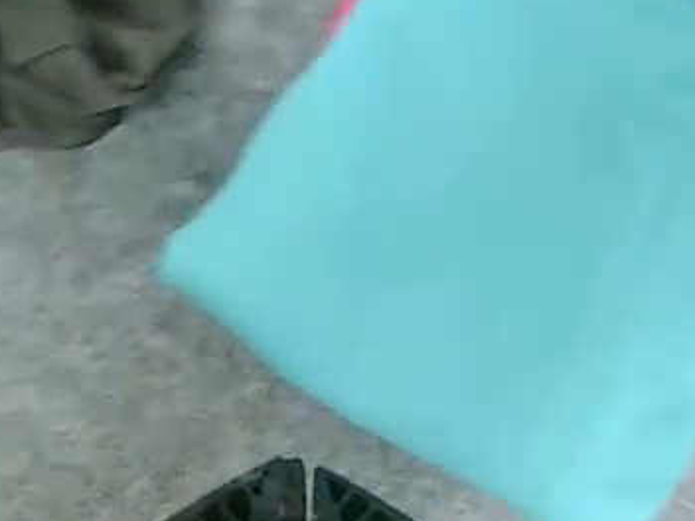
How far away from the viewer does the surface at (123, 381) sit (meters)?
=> 0.256 m or so.
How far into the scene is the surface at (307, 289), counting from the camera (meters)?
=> I'd estimate 0.214 m.
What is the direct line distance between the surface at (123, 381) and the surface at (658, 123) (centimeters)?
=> ~16.2 cm
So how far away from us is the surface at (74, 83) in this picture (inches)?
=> Close to 9.1 in.
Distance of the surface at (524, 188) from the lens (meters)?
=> I'd say 0.224 m.
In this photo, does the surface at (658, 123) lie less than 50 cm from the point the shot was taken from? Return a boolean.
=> true
